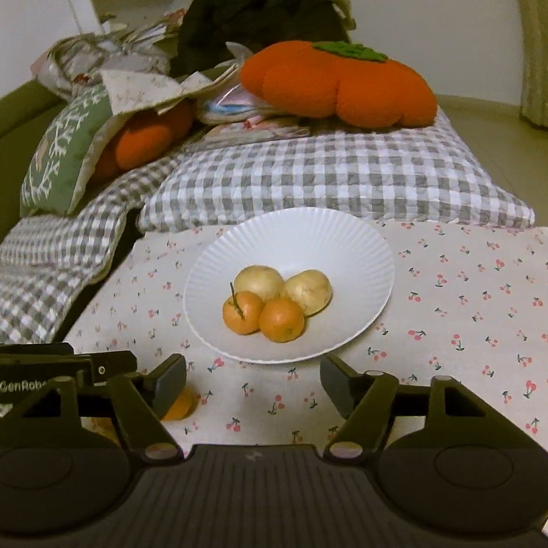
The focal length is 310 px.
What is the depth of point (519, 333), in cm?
22.2
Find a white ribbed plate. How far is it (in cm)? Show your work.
Position in the image: (361, 261)
Edges: (184, 314), (393, 258)
Span in the image = sqrt((393 - 184)**2 + (314 - 258)**2) = 216 px
True span ~ 20.8 cm
Depth = focal length * true span / span in the image = 310 * 20.8 / 216 = 29.9 cm
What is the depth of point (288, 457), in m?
0.054
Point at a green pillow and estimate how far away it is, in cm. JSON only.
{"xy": [61, 156], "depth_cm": 47.5}
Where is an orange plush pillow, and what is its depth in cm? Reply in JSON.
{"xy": [335, 84], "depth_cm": 39.0}
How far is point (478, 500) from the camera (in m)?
0.034
